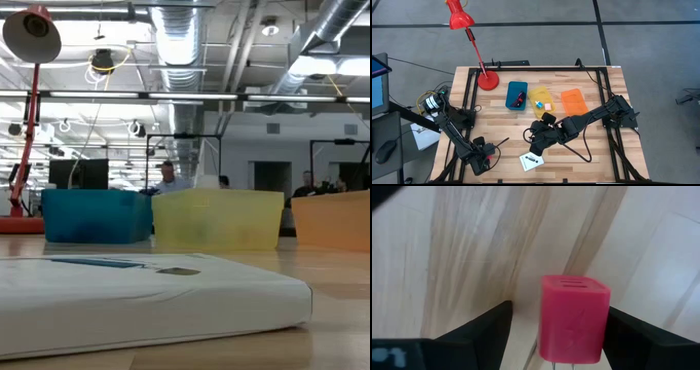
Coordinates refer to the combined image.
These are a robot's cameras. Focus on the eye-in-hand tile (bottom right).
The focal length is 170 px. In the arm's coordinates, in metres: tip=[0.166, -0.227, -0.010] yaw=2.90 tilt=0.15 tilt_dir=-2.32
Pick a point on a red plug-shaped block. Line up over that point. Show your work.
Red plug-shaped block: at (574, 320)
Spot straight below the gripper: (552, 308)
Error right in the picture ≈ 0.006 m
Error up in the picture ≈ 0.006 m (measured parallel to the ground, though from here the point appears below the landing spot)
Picture right, in the arm's axes = (cos(yaw), sin(yaw)) = (cos(2.90), sin(2.90)) = (-0.971, 0.239)
Picture up, in the arm's axes = (-sin(yaw), cos(yaw)) = (-0.239, -0.971)
Move = error right · picture right + error up · picture up = 0.006 · (-0.971, 0.239) + 0.006 · (-0.239, -0.971) = (-0.007, -0.004) m
Target = tip + move = (0.166, -0.227) + (-0.007, -0.004) = (0.159, -0.231) m
Length of the move = √((-0.007)² + (-0.004)²) = 0.008 m
Lined up to begin with (within 0.02 m)? 0.008 < 0.02, so yes
